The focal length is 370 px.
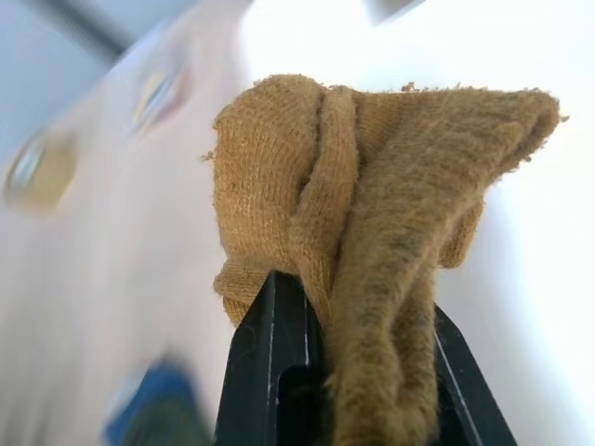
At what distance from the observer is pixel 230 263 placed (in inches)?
3.74

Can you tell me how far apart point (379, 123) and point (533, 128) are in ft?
0.106

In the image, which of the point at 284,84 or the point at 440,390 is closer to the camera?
the point at 440,390

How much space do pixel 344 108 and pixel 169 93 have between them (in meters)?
0.430

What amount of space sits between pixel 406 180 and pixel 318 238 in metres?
0.019

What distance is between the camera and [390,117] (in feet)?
0.282

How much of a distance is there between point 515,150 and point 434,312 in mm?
32

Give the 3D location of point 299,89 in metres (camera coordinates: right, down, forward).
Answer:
(0.002, -0.033, 0.090)

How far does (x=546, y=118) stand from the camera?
0.062 metres

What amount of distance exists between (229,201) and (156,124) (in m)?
0.413

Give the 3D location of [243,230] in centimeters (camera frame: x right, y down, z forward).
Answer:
(-1.1, 0.2, 8.4)

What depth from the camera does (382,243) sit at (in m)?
0.061

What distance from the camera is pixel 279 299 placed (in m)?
0.070

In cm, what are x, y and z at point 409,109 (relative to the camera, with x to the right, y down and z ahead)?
(2.7, -2.6, 8.4)

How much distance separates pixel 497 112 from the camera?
61 millimetres

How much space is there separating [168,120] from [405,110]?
407mm

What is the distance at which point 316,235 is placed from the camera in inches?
2.81

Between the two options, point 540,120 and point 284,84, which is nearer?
point 540,120

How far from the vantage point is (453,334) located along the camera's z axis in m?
0.065

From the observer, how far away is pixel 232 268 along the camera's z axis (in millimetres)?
93
